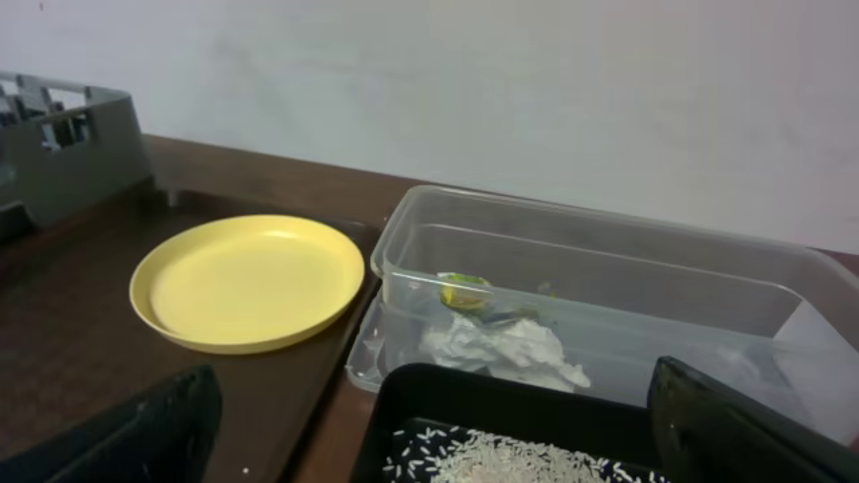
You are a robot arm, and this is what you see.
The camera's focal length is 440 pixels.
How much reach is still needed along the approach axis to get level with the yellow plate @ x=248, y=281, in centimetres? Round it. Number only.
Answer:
26
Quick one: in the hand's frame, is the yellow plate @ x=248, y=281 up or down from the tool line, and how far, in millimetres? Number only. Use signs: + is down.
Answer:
+121
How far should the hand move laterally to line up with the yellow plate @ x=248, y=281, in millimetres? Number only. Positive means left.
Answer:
+157
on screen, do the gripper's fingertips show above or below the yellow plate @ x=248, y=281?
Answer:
below
